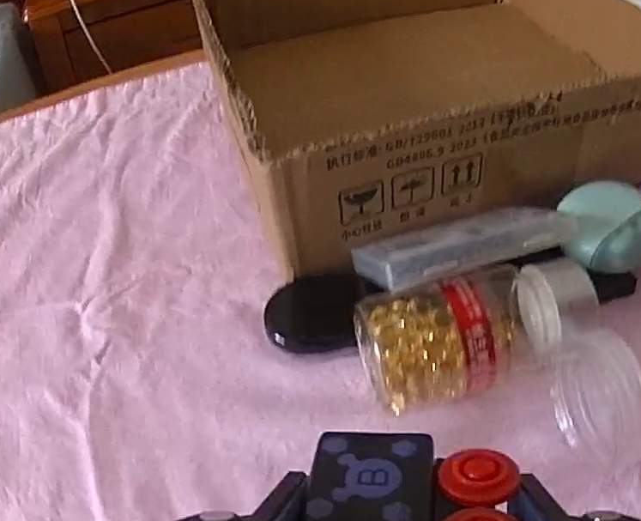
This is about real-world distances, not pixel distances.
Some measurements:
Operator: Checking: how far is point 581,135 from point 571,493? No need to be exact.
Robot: That's roughly 17 centimetres.
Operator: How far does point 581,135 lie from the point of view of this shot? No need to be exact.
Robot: The camera is 29 centimetres from point 581,135.
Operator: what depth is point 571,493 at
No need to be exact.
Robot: Estimated at 22 centimetres.
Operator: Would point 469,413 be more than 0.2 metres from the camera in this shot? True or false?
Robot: true
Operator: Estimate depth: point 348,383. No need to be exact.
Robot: I'd say 27 centimetres.
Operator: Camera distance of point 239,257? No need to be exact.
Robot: Point 239,257 sits about 33 centimetres away.
